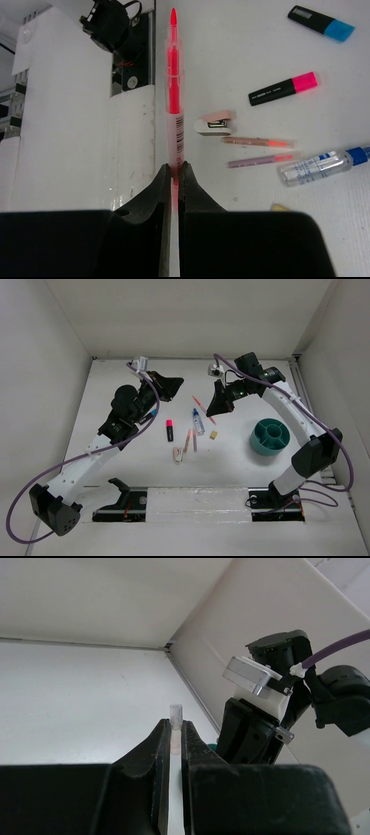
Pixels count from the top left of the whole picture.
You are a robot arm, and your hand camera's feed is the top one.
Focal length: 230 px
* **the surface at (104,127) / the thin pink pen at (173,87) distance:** 19.2 inches
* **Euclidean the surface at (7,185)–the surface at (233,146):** 27.4 inches
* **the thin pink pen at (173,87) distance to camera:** 4.2 inches
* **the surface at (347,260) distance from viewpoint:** 11.9 inches
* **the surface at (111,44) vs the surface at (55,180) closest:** the surface at (111,44)
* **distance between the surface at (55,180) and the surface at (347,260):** 24.8 inches
